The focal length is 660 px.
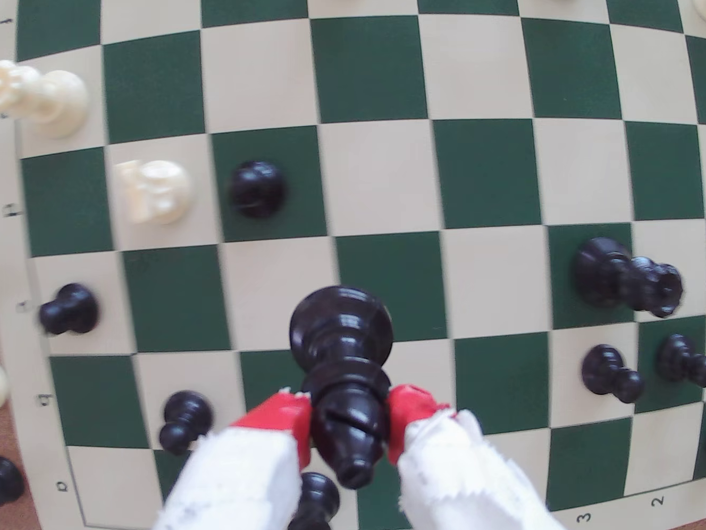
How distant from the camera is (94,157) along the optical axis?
0.212 meters

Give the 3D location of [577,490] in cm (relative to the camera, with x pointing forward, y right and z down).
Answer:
(23.1, 8.9, 8.8)

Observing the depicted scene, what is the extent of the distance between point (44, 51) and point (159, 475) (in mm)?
165

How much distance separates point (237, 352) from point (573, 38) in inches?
6.46

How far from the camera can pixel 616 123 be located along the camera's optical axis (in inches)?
8.50

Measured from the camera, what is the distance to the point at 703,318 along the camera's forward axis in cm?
22.6

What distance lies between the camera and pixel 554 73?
0.213m

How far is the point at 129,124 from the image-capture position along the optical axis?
21.1cm

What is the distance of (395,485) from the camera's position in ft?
0.741

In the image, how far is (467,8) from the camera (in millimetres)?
210

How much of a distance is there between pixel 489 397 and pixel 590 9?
0.148m

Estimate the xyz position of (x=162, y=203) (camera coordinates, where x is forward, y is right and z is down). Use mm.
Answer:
(193, -58, -19)

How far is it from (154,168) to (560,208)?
13.6 cm

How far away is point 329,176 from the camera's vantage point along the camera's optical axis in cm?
21.5

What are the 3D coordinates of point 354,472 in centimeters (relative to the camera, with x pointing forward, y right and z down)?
(10.4, 0.0, 3.4)

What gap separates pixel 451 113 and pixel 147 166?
101mm

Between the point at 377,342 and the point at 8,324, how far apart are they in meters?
0.161

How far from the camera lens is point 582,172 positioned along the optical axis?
0.217 meters
